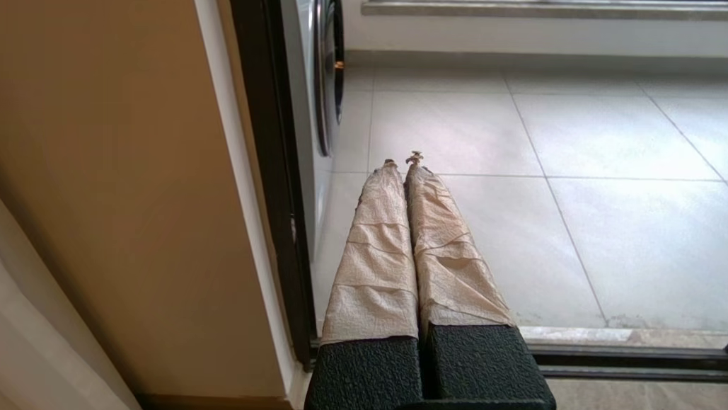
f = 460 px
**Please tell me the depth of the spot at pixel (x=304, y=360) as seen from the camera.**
0.927 m

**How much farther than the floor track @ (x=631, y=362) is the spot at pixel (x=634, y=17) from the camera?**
1.012 m

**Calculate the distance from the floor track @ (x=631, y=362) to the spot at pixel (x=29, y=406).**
1.073 m

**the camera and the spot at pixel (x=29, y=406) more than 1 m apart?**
no

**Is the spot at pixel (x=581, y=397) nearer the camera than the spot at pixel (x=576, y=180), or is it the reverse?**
the spot at pixel (x=581, y=397)

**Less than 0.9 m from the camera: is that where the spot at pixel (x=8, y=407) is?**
yes

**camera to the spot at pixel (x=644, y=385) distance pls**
0.943 m

